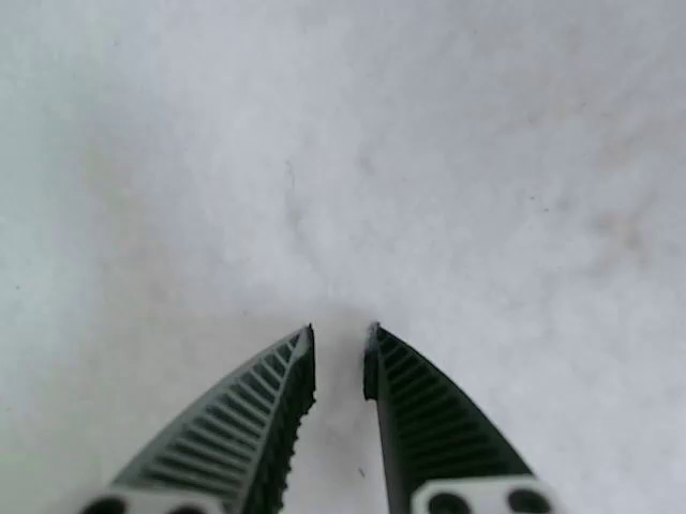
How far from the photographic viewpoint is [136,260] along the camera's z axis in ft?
0.570

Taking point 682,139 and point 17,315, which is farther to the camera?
point 17,315

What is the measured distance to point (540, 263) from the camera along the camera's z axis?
140mm

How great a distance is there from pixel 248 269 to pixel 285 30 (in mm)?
79

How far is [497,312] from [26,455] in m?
0.186

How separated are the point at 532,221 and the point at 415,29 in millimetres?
68

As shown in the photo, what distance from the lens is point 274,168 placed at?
0.160m

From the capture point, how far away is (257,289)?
6.39 inches

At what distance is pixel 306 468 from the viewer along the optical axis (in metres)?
0.158

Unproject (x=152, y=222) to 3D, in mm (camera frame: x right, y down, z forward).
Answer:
(-67, -12, 172)

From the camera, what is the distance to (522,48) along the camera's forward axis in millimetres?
140

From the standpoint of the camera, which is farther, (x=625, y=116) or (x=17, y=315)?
(x=17, y=315)

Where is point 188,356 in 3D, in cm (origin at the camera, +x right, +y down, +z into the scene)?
(-5.4, 3.5, 16.9)

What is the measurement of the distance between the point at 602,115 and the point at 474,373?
0.082 metres

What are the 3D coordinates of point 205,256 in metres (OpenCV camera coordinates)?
(-0.047, 0.000, 0.167)

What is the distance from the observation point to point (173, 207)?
6.68 inches

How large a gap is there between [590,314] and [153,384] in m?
0.144

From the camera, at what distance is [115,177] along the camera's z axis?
0.176 metres

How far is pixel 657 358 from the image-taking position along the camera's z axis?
13.3 centimetres

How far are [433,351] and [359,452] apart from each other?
40 millimetres
